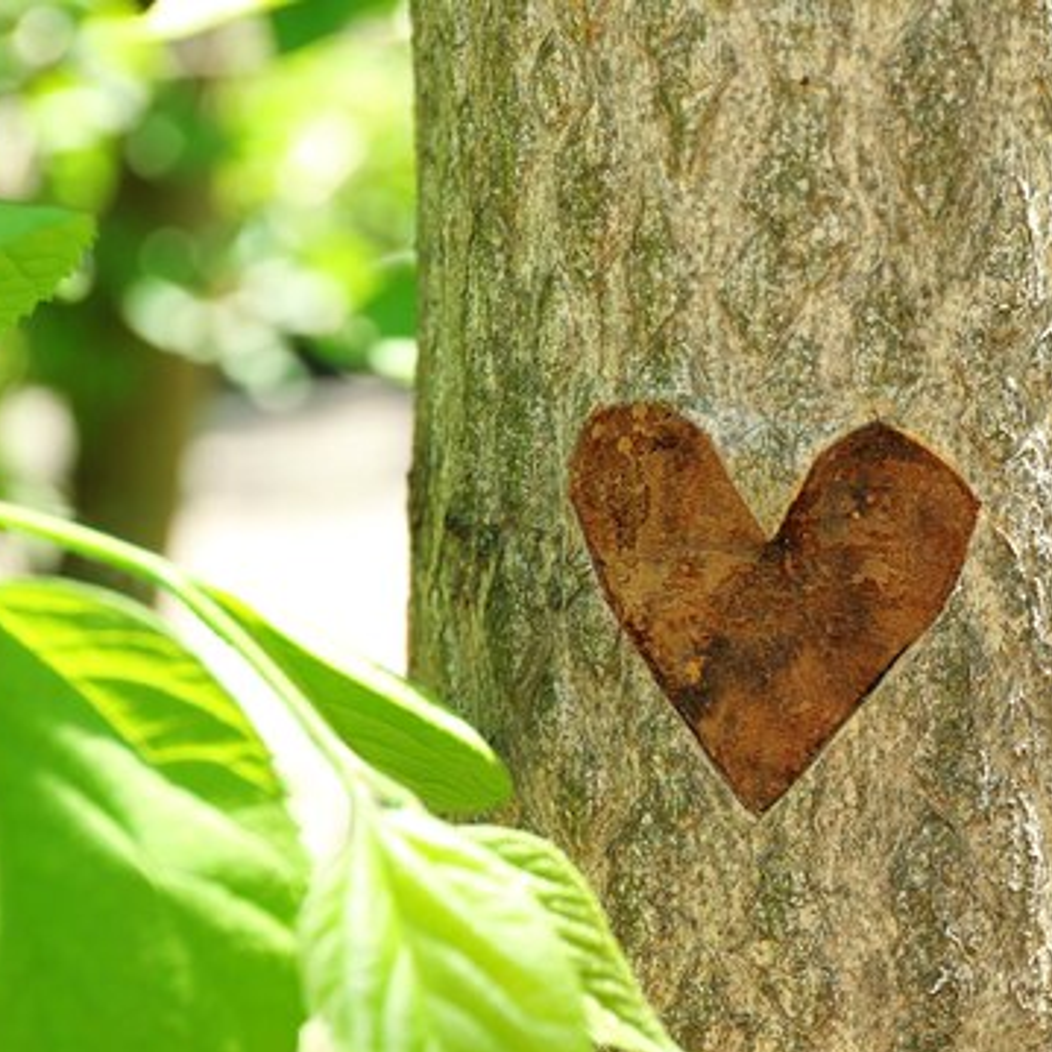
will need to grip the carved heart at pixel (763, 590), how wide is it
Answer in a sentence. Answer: My estimate is 2.6 inches.
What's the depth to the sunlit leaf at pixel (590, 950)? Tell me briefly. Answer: Around 21.0 inches.
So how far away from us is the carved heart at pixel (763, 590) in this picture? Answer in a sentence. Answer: The camera is 24.7 inches from the carved heart at pixel (763, 590).
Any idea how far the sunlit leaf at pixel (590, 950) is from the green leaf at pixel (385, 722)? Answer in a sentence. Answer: It's about 2.1 inches.
